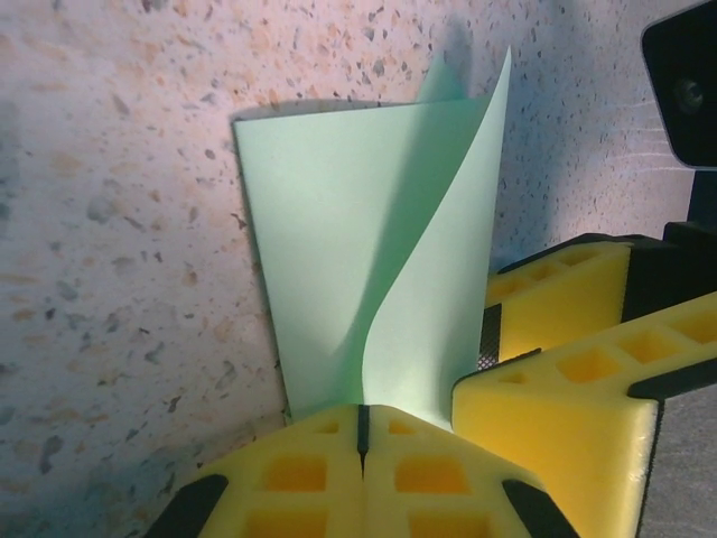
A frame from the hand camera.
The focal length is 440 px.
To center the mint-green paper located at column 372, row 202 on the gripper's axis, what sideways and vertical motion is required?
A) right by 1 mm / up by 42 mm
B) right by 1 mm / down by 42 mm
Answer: A
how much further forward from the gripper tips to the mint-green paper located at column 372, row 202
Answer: 24 mm
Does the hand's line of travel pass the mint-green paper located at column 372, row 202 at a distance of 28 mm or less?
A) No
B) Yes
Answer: A
